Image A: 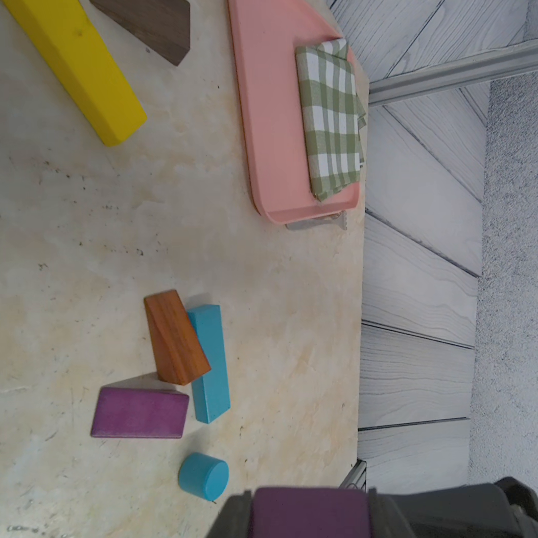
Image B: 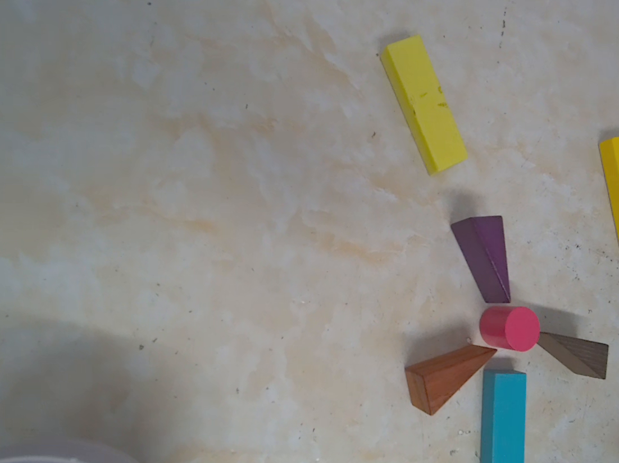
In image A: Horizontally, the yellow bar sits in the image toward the left.
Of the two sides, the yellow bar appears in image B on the right.
